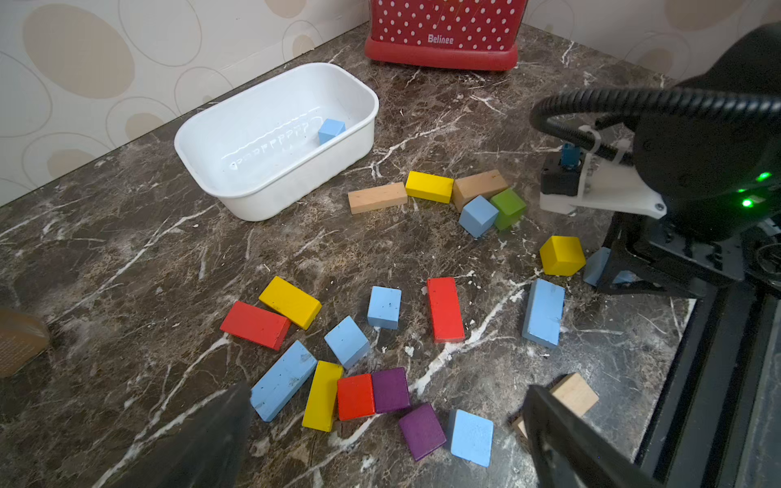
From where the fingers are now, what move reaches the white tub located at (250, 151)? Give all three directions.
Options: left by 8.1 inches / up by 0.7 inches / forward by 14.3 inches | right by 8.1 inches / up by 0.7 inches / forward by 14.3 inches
left by 8.1 inches / up by 0.7 inches / forward by 14.3 inches
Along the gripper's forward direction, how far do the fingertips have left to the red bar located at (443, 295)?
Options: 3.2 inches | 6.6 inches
6.6 inches
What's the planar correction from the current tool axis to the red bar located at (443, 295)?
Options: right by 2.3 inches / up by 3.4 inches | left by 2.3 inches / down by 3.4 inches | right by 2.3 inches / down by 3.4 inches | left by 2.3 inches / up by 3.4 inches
right by 2.3 inches / down by 3.4 inches
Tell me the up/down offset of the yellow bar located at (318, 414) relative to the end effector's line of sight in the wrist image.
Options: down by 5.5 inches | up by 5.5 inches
down by 5.5 inches
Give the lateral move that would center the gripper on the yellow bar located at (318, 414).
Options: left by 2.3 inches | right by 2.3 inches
left by 2.3 inches
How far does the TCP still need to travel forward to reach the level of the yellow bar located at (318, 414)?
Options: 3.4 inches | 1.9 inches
3.4 inches
